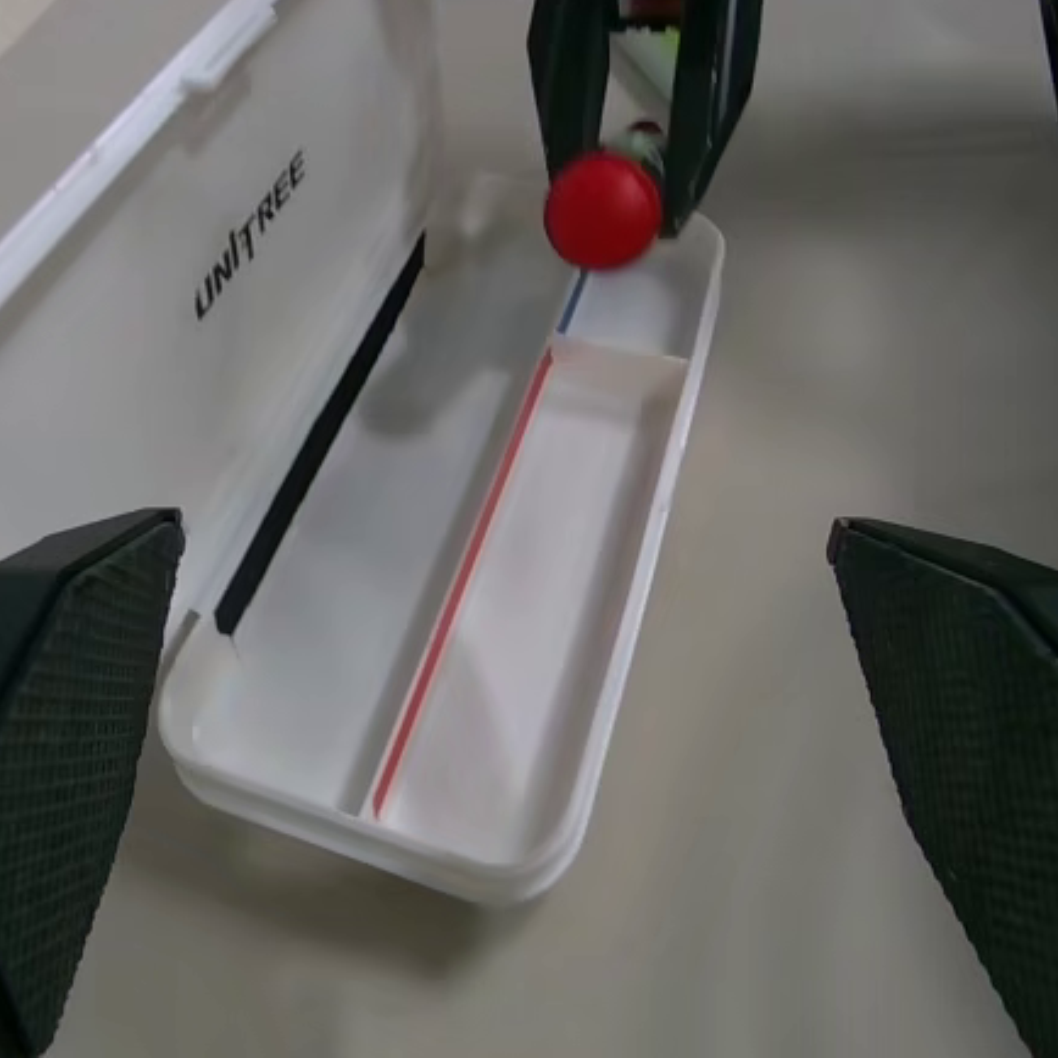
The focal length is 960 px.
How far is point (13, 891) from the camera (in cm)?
6.4
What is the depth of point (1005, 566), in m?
0.078
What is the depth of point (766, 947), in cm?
16.4
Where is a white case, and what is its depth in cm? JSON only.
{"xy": [405, 705], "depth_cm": 18.7}
